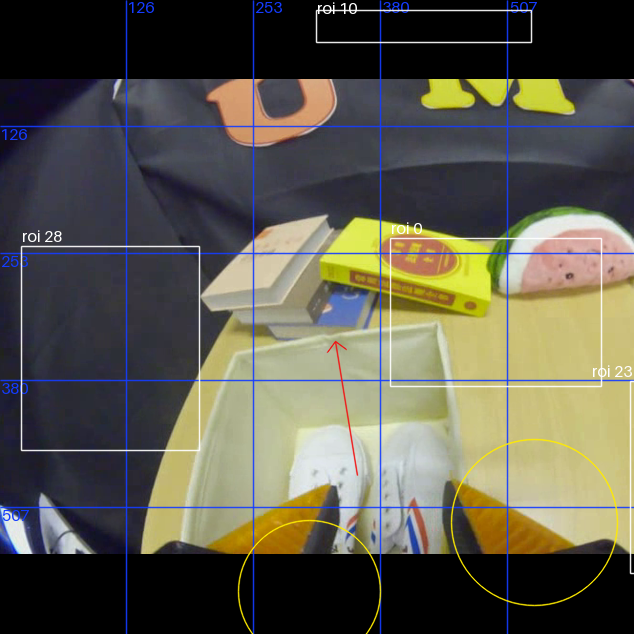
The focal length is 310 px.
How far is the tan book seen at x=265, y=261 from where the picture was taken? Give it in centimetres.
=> 55.1
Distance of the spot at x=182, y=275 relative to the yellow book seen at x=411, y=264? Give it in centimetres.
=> 67.1
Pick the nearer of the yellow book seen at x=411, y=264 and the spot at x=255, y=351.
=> spot at x=255, y=351
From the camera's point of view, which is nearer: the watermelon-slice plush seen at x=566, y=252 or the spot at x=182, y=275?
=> watermelon-slice plush seen at x=566, y=252
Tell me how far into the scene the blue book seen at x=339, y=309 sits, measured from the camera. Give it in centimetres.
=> 48.9
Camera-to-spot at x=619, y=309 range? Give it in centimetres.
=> 31.9
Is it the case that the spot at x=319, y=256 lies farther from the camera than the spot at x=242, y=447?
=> yes
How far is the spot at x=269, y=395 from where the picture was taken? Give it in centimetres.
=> 32.1
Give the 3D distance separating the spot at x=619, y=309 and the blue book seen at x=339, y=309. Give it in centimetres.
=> 47.5
